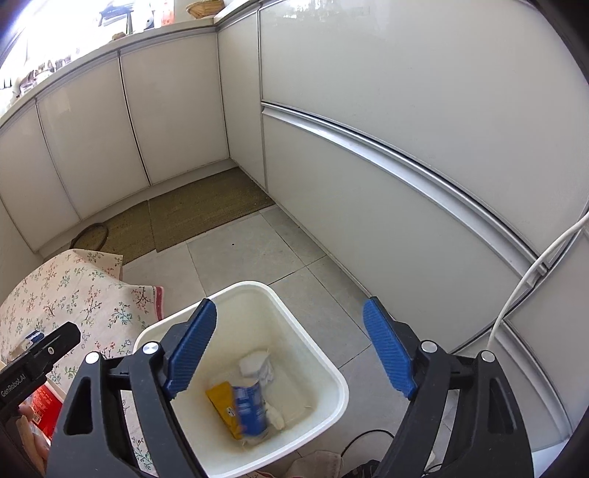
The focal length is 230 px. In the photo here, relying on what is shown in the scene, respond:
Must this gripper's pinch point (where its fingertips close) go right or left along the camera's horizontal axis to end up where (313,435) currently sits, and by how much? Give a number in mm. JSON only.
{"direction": "right", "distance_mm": 23}

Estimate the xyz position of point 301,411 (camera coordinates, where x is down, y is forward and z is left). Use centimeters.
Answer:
(33.8, 36.3, -2.3)

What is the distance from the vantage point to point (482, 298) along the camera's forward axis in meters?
0.233

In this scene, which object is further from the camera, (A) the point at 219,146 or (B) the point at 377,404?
(A) the point at 219,146

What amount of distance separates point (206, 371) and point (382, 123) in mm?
545

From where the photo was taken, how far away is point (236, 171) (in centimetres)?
106.3

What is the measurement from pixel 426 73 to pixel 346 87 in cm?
15.0

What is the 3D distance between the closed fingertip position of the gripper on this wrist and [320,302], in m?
0.474

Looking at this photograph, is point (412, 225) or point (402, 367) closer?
point (402, 367)

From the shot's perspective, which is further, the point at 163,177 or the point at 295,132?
the point at 163,177

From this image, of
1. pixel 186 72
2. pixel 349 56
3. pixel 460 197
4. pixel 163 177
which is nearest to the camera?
pixel 460 197

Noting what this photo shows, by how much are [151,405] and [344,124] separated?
0.424m

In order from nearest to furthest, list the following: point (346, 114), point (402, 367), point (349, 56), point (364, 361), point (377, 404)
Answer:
point (402, 367), point (349, 56), point (346, 114), point (377, 404), point (364, 361)

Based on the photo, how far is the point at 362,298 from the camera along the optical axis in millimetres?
583

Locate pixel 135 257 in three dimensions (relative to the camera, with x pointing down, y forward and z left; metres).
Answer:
(0.053, 0.685, 0.559)

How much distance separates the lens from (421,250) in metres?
0.319

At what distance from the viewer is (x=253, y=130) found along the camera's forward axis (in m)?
0.685

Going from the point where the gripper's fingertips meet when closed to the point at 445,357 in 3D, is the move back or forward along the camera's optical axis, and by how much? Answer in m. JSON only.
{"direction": "back", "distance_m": 0.070}

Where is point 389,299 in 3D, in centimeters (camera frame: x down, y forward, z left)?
(11.8, 43.6, -20.9)

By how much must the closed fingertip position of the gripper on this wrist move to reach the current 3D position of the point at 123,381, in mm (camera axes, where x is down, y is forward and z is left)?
(13, -76, 61)

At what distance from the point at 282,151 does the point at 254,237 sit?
0.998 feet

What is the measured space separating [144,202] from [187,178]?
9.80 inches

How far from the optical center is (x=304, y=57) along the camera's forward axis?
1.124ft

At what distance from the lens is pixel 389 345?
0.255 ft

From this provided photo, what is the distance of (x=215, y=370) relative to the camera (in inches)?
15.80

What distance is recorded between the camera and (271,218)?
82.4cm

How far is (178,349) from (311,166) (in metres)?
0.488
